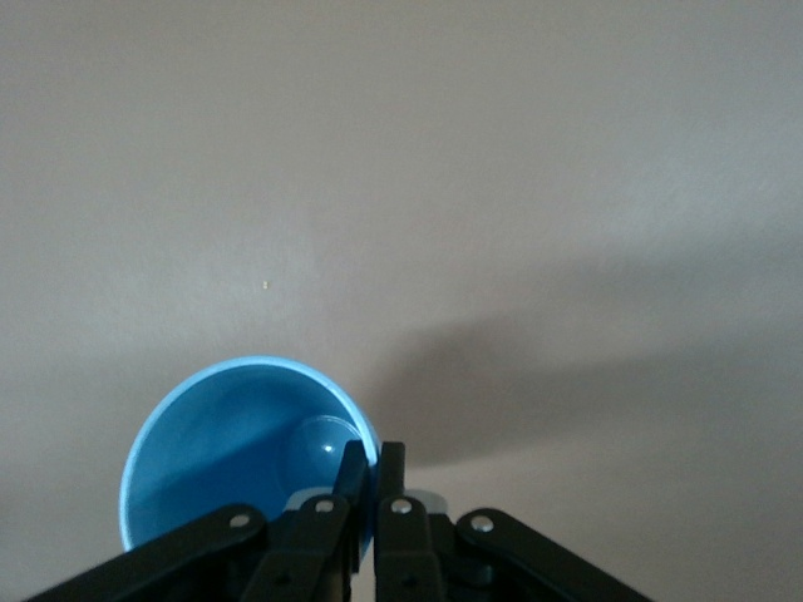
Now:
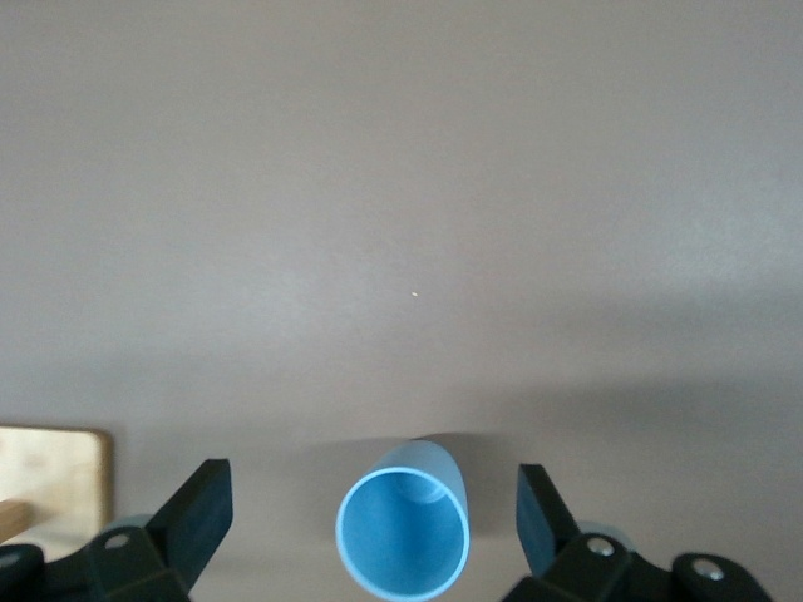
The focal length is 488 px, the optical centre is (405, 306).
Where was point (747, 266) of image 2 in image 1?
[657, 220]
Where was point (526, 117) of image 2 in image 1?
[382, 55]
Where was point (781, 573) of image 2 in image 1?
[717, 581]
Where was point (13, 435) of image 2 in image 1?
out of view
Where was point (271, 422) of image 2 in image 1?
[110, 455]
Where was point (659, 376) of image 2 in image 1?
[564, 362]
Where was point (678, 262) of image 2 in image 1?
[576, 221]
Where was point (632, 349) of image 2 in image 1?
[531, 331]
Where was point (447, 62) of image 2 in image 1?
out of view
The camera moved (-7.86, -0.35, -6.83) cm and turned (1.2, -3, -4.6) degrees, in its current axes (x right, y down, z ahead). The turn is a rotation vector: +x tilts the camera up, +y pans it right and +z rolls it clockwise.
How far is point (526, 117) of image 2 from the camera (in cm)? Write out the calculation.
Same point in image 1: (382, 55)
Lens distortion: small
With the camera's turn undone = (382, 55) rotated by (-1.2, 3, 4.6) degrees = (427, 68)
Shift in x = 427 - 526 = -99 px
Pixels from centre = 427 - 405 = 22 px
Depth = (focal length × move right - pixels from centre × move ahead) / shift = (488 × (-7.86) - 22 × (-6.83)) / (-99) = (-3835.68 - (-150.26)) / (-99) = -3685.42 / (-99) = 37.2 cm
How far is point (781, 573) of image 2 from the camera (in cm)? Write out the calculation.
Same point in image 1: (717, 581)
Lens distortion: small
With the camera's turn undone = (717, 581) rotated by (-1.2, 3, 4.6) degrees = (734, 631)
Shift in y = 631 - 573 = 58 px
Pixels from centre = 631 - 306 = 325 px
Depth = (focal length × move down - pixels from centre × move ahead) / shift = (488 × (-0.35) - 325 × (-6.83)) / 58 = (-170.8 - (-2219.75)) / 58 = 2048.95 / 58 = 35.3 cm
